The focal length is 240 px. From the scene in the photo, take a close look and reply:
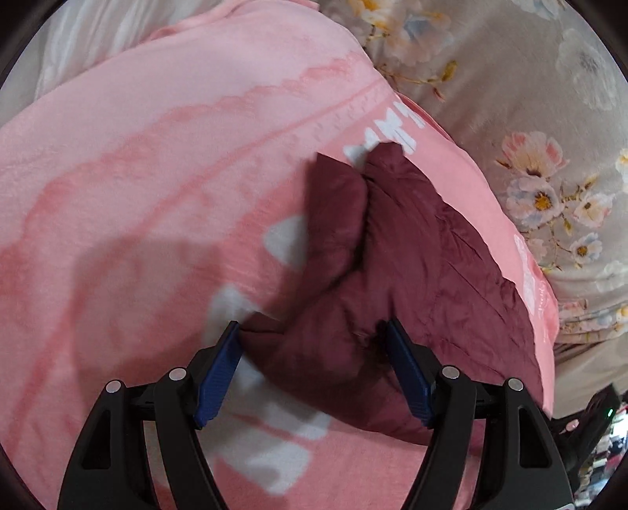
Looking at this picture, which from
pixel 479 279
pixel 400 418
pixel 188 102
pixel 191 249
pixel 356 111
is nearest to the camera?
pixel 400 418

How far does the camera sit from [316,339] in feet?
0.38

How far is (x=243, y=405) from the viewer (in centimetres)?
12.0

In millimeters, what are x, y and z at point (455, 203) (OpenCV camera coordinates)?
(273, -116, 406)

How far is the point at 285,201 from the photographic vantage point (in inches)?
7.42

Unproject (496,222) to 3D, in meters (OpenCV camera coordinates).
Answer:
(0.458, -0.103, 0.483)

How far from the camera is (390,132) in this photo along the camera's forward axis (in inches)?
14.55

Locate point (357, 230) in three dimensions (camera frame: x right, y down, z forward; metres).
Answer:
(0.028, -0.022, 0.161)

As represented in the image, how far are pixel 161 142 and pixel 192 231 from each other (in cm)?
9.1

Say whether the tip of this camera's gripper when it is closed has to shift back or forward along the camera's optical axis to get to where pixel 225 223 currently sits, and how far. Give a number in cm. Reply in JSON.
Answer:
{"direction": "forward", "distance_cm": 2.5}

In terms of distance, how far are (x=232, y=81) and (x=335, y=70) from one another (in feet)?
0.62

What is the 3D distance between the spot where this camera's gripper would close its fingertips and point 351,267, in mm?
42

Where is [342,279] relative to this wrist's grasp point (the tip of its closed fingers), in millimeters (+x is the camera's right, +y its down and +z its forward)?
(16, -25, 6)

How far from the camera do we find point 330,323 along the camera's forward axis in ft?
0.39

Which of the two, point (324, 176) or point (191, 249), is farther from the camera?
point (324, 176)

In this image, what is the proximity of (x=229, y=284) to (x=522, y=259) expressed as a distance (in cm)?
85.2

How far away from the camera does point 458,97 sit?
418 millimetres

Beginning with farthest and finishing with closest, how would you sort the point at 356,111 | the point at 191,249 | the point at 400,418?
the point at 356,111, the point at 191,249, the point at 400,418

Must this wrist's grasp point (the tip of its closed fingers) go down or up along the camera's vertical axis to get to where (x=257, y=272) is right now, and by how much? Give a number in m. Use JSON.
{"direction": "up", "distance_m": 0.028}

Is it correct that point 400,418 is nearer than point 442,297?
Yes

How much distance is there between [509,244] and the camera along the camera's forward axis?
1.623 feet

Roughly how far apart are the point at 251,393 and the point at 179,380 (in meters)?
0.07

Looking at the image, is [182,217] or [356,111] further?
[356,111]

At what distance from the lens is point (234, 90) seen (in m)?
0.22

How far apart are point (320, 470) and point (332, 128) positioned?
1.151ft

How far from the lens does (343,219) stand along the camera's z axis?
0.16 meters

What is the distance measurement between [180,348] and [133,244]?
69 mm
